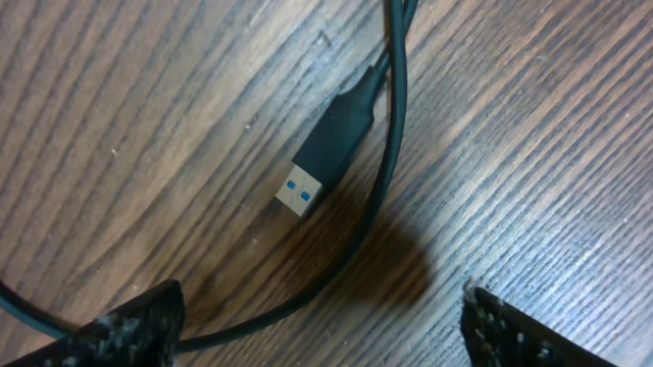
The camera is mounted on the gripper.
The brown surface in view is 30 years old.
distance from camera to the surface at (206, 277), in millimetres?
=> 116 mm.
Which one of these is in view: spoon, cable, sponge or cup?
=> Cable
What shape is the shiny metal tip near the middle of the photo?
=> Rectangular
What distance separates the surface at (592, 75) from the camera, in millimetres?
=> 102 mm.
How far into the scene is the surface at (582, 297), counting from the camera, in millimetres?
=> 109 mm.
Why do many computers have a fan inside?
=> The fan moves air to keep the computer's parts from overheating.
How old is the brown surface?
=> 30 years old
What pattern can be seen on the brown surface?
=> It has dark, roughly parallel grain lines running diagonally.
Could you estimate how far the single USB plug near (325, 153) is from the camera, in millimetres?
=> 107 mm.
